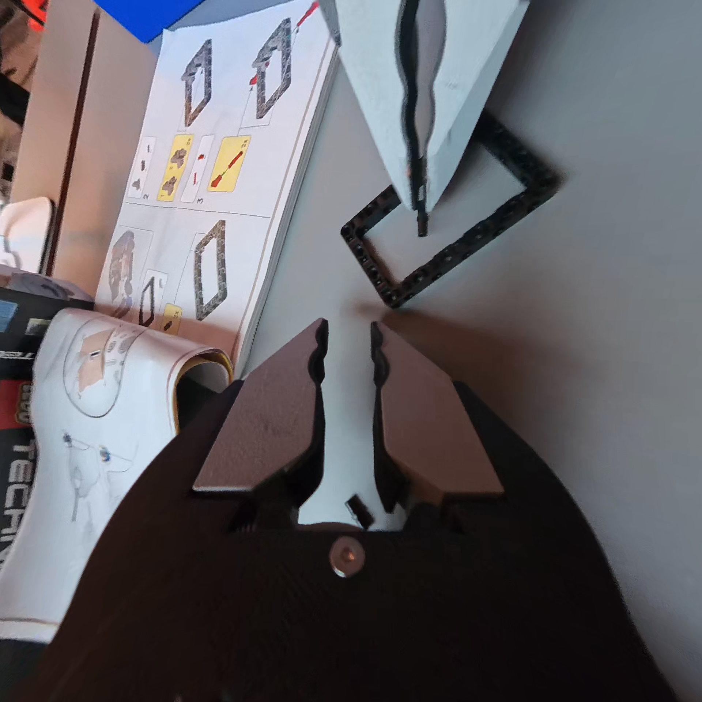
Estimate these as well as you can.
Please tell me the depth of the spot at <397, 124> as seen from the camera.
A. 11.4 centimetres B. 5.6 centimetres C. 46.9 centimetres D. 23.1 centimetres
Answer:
A
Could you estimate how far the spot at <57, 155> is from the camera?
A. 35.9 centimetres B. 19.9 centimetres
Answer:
A
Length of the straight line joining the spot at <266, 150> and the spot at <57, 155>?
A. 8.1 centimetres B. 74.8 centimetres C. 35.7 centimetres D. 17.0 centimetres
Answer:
C
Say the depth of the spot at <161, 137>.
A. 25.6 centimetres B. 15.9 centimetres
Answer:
A
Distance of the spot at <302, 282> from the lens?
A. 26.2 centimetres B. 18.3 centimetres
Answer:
B
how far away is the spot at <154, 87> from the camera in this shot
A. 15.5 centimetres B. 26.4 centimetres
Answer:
B
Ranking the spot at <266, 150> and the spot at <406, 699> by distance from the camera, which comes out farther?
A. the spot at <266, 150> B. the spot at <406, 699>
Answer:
A
